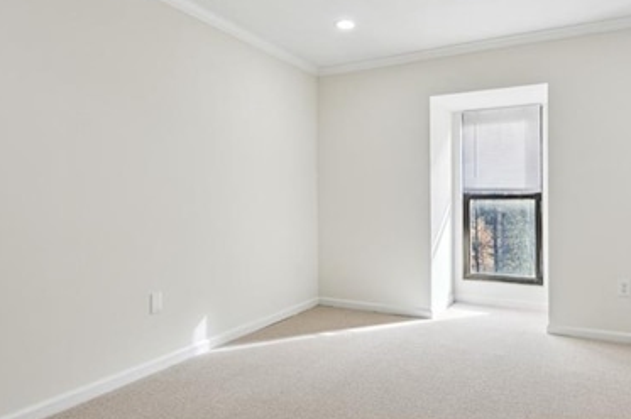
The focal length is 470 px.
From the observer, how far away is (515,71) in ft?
12.4

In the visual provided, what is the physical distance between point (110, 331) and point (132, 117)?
4.19 feet

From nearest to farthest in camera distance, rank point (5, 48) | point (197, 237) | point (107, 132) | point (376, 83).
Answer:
point (5, 48) → point (107, 132) → point (197, 237) → point (376, 83)

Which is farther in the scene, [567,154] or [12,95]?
[567,154]

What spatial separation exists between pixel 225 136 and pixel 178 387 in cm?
182

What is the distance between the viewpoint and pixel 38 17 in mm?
2423

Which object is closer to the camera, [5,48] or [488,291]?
[5,48]

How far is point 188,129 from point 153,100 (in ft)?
1.11

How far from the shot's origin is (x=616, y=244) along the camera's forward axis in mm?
3399

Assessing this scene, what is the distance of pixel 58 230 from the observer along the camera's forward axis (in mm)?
2521

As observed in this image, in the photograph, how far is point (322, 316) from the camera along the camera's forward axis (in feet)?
14.2

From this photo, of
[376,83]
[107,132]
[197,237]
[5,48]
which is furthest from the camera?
[376,83]

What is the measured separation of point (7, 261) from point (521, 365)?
9.81ft

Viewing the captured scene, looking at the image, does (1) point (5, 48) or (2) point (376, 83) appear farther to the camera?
(2) point (376, 83)

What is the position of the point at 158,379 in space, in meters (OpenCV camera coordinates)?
(-0.95, 1.03, 2.94)

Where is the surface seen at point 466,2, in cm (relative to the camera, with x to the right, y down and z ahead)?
(104, -143, 310)

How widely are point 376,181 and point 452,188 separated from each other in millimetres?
902

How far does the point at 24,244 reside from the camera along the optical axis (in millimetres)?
2380

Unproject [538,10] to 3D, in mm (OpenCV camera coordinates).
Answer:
(1611, -1428, 3204)

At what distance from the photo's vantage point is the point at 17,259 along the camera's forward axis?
235cm

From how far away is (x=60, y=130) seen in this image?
252 centimetres

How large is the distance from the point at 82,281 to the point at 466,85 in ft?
10.9

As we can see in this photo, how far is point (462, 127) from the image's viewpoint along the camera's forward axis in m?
4.89
